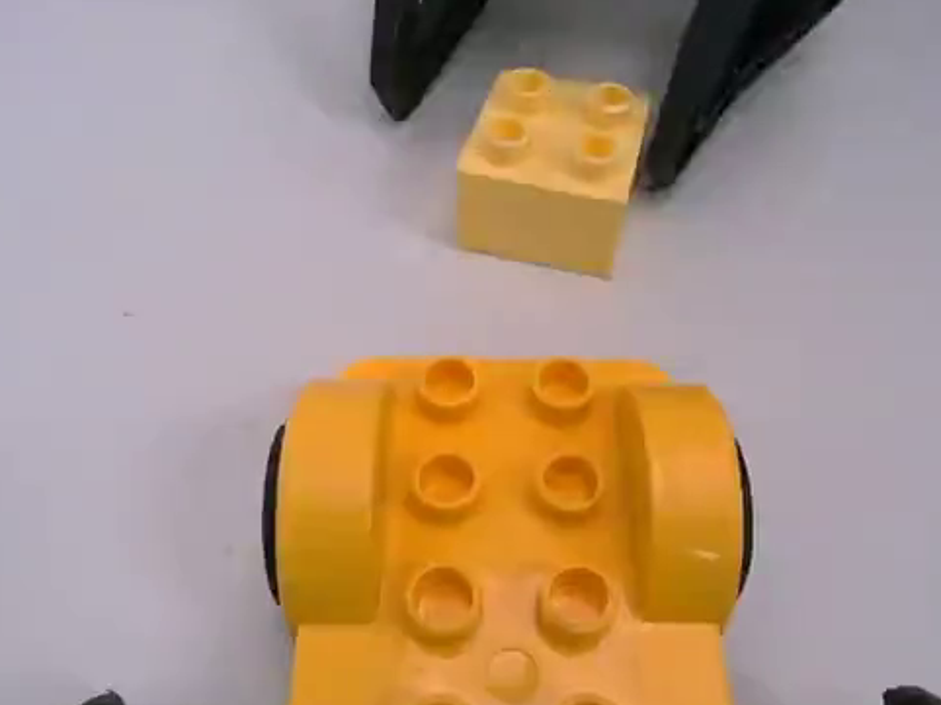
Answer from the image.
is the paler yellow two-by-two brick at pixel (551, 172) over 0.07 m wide No.
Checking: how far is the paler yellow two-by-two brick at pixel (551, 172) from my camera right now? The camera is 5.6 in from the paler yellow two-by-two brick at pixel (551, 172).
